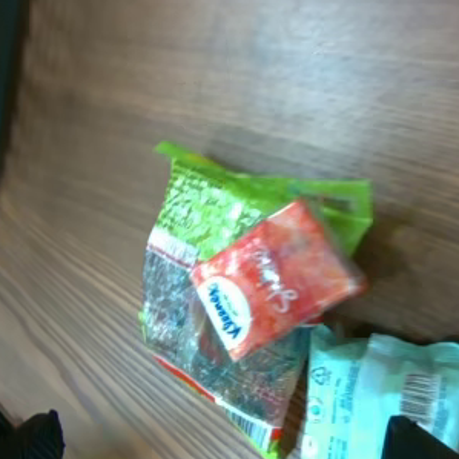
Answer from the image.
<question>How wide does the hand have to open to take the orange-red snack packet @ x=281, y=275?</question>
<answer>Approx. 5.0 centimetres</answer>
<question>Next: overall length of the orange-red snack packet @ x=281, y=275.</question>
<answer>Approx. 7.0 centimetres</answer>
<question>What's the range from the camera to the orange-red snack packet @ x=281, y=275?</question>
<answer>Approx. 23.4 centimetres</answer>
